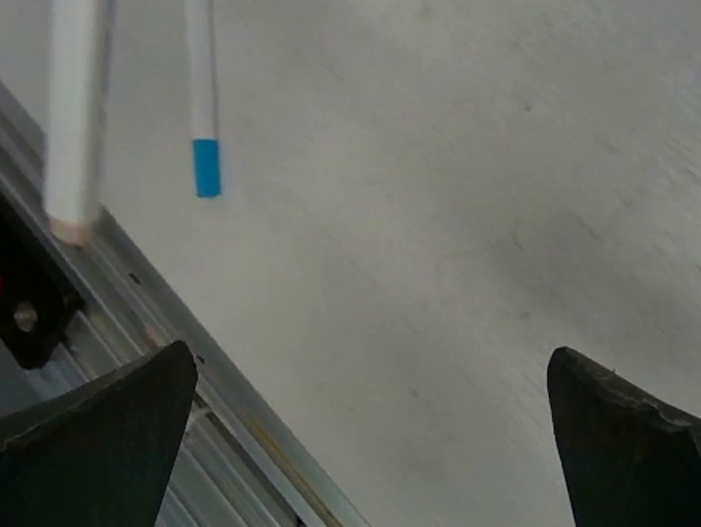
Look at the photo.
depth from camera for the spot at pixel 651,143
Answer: About 24.0 cm.
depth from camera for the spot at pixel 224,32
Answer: About 34.2 cm.
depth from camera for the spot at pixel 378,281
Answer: About 30.2 cm.
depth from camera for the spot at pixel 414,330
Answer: About 29.3 cm.
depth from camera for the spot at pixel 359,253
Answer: About 30.6 cm.
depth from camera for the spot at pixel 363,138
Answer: About 30.3 cm.
